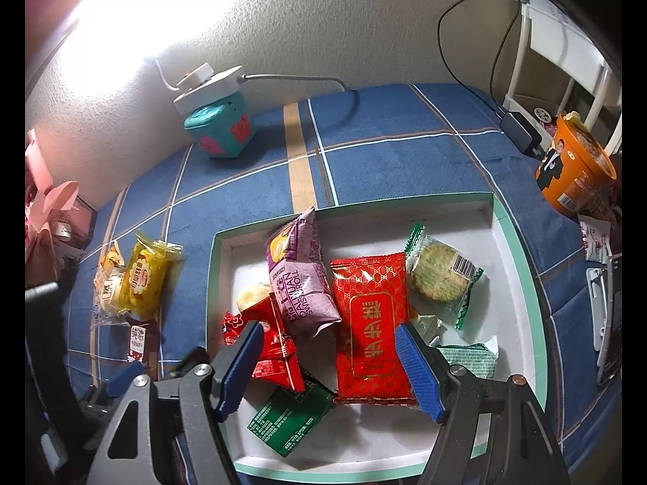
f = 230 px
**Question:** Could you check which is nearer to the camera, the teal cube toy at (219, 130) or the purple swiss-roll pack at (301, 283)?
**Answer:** The purple swiss-roll pack

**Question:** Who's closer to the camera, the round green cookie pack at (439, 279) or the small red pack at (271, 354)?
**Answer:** The small red pack

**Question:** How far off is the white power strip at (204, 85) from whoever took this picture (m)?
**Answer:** About 0.199 m

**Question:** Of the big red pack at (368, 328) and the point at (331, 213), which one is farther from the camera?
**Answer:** The point at (331, 213)

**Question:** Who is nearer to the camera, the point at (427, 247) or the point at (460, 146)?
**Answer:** The point at (427, 247)

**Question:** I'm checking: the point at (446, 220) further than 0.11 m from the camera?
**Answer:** Yes

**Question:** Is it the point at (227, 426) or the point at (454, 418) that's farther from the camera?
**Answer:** The point at (227, 426)

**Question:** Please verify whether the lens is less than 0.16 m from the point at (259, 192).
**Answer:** No

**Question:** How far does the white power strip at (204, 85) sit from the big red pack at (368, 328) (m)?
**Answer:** About 0.337 m

